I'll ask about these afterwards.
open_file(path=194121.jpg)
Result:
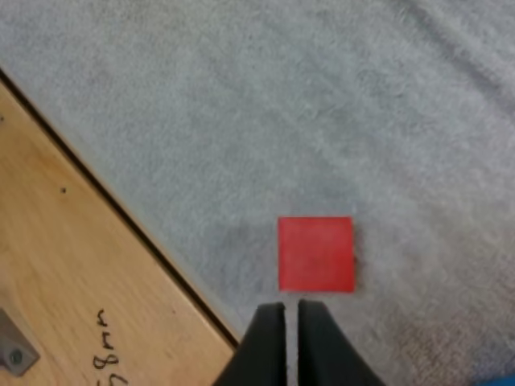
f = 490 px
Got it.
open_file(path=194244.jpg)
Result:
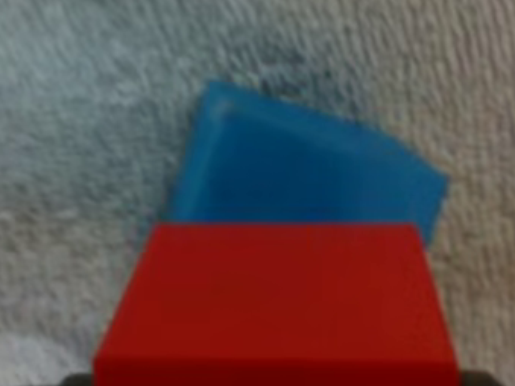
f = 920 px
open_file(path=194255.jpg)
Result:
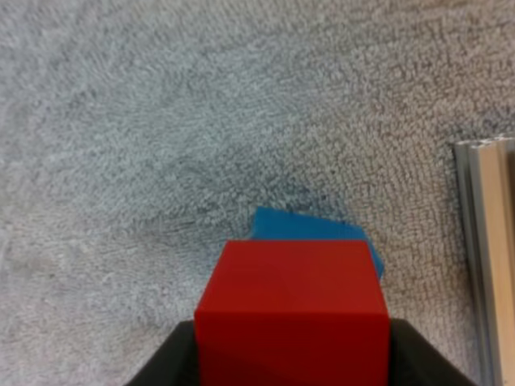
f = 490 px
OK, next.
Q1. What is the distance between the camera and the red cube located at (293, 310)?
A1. 9.1 centimeters.

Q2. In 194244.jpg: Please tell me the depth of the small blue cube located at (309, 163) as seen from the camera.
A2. 15.3 centimeters.

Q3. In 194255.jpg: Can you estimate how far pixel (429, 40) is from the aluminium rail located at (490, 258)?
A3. 7.0 centimeters.

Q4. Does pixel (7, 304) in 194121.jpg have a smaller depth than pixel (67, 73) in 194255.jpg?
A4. No.

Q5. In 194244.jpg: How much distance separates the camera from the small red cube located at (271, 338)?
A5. 9.6 centimeters.

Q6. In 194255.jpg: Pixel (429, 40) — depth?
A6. 15.5 centimeters.

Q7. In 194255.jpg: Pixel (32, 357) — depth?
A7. 18.4 centimeters.

